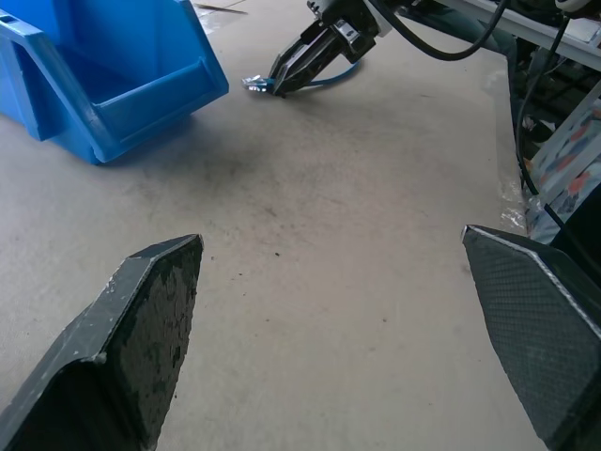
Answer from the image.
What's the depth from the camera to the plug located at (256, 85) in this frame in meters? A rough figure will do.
0.32
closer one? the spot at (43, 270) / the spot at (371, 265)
spot at (43, 270)
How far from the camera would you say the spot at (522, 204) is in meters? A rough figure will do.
0.29
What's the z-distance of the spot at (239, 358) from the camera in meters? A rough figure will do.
0.16
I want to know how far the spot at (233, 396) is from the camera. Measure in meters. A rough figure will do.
0.15
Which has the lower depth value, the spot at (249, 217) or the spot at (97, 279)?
spot at (97, 279)
